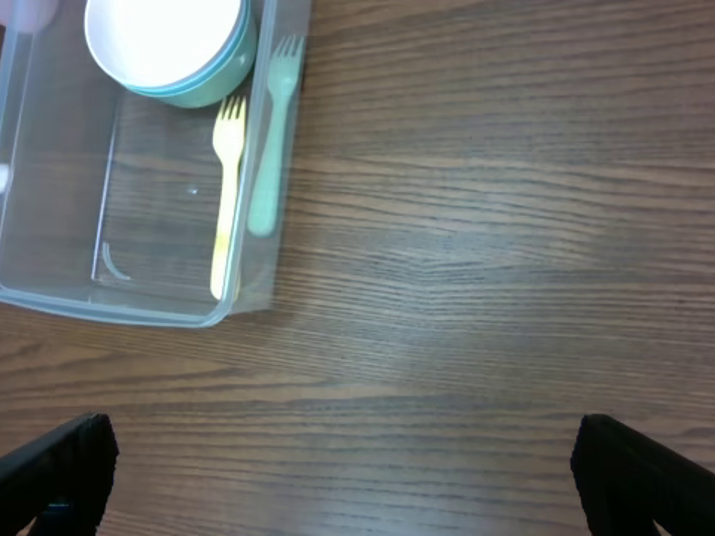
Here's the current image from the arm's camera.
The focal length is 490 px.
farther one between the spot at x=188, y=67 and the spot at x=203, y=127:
The spot at x=203, y=127
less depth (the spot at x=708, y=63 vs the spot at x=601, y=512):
The spot at x=601, y=512
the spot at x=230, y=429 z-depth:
14.0 inches
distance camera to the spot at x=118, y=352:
14.9 inches
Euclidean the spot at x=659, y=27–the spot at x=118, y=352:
18.1 inches
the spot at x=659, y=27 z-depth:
13.0 inches
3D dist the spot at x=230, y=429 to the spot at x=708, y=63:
16.3 inches
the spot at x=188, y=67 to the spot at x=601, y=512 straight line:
13.1 inches
